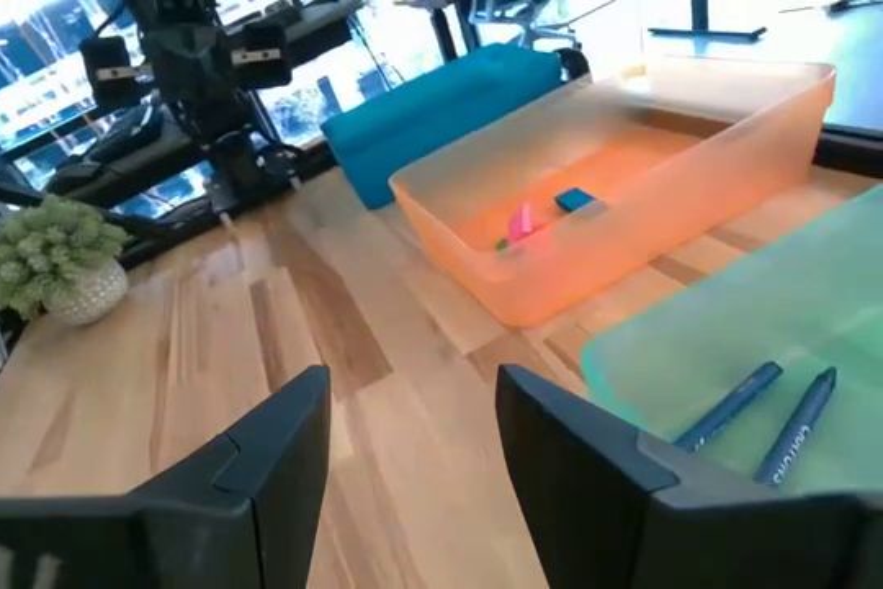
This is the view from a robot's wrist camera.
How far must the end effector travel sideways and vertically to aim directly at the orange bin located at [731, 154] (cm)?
20.9 cm right, 2.4 cm up

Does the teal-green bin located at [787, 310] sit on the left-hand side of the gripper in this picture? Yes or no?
no

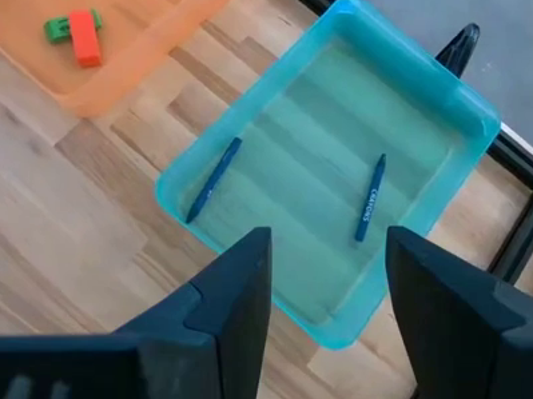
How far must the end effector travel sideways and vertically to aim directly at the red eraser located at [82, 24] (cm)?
20.6 cm left, 4.3 cm up

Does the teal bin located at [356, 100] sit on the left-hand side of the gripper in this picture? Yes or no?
no

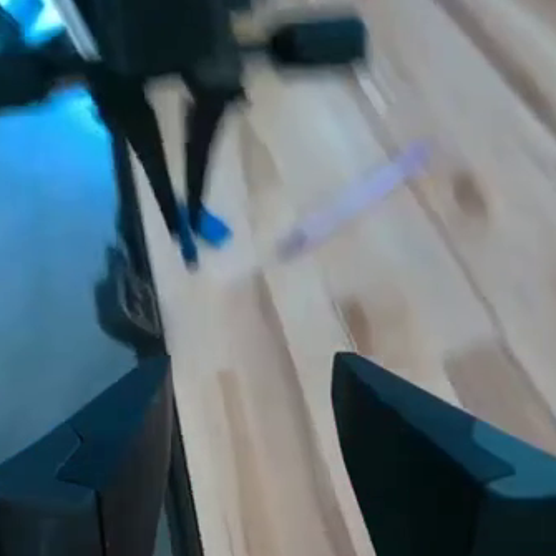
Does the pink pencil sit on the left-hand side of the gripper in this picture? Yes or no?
no

